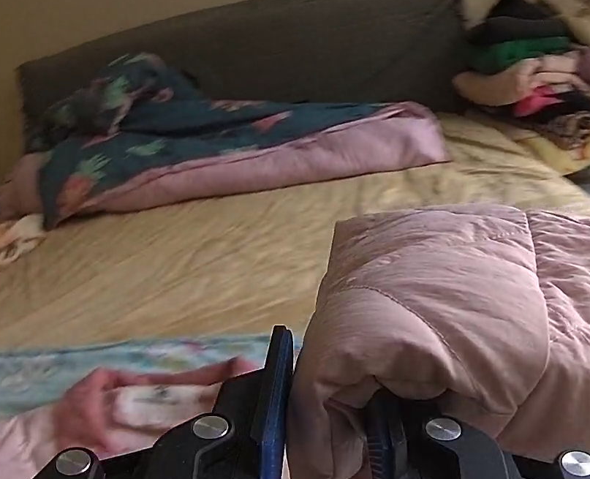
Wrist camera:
Prompt: checking depth order, the point at [28, 39] or the point at [85, 186] nearer the camera? Return JSON.
Response: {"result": "point at [85, 186]"}

Prompt: checking depth order, the point at [240, 338] or the point at [539, 154] nearer the camera? Return JSON.
Response: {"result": "point at [240, 338]"}

Prompt: checking depth order, the point at [35, 84] or the point at [137, 340] nearer the camera? Return JSON.
Response: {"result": "point at [137, 340]"}

Prompt: Where along the depth axis is the point at [402, 287], counting from the camera in feet? Return JSON.
Response: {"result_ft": 0.3}

Prompt: How far do you reckon the point at [28, 39] is from the point at [539, 154] in feet? Return JSON.
Response: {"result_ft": 8.2}

